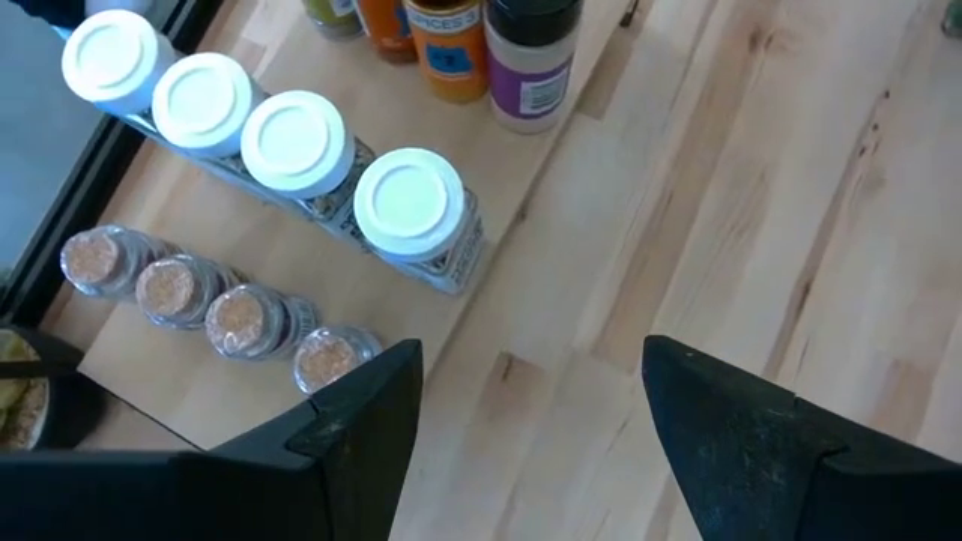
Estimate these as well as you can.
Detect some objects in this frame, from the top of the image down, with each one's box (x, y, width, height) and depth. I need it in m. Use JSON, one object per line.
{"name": "white lid spice jar", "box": [486, 0, 96, 134], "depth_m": 0.221}
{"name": "orange spice bottle", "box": [404, 0, 85, 104], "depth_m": 0.249}
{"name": "white lid spice jar", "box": [62, 9, 115, 107], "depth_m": 0.214}
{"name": "white lid spice jar", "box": [152, 53, 114, 105], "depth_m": 0.209}
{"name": "white lid spice jar", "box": [242, 90, 132, 156], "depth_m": 0.203}
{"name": "white lid spice jar", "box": [355, 149, 129, 146], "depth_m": 0.196}
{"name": "white lid spice jar", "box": [60, 225, 119, 73], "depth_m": 0.250}
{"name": "white lid spice jar", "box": [135, 254, 112, 75], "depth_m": 0.245}
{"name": "white lid spice jar", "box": [204, 284, 116, 77], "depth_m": 0.241}
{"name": "white lid spice jar", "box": [293, 326, 89, 69], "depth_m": 0.237}
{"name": "black container", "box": [0, 326, 105, 123], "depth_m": 0.314}

